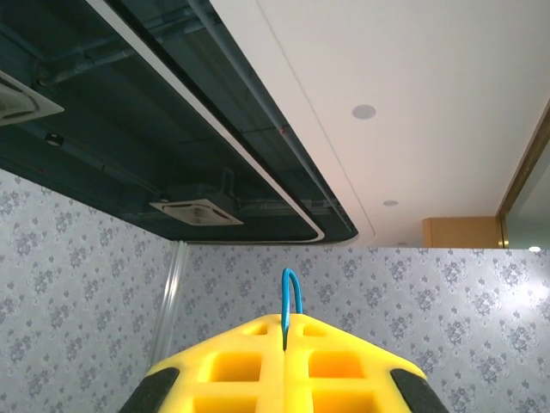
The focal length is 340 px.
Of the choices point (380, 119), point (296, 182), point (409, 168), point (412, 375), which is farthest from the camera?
point (296, 182)

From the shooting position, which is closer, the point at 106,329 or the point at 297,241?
the point at 106,329

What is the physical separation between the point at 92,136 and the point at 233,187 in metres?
1.649

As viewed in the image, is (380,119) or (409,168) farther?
(409,168)

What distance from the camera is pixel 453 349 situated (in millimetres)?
709

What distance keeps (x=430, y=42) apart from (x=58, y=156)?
3510 mm

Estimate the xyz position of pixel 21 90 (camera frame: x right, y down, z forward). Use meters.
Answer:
(-1.786, -0.806, 2.314)

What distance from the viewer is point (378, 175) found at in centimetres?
277.6

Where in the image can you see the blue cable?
(290, 291)

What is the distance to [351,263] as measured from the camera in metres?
0.848

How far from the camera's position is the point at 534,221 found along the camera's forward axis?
2.996 m

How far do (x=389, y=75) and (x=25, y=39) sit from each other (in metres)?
2.325

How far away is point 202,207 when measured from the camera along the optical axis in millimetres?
4088

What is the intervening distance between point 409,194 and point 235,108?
1.767 metres

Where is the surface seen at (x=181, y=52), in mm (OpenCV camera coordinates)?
(-696, -1105, 2393)

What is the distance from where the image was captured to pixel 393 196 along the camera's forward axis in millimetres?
3094

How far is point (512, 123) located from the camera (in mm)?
1970

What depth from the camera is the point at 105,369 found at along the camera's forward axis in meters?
0.815
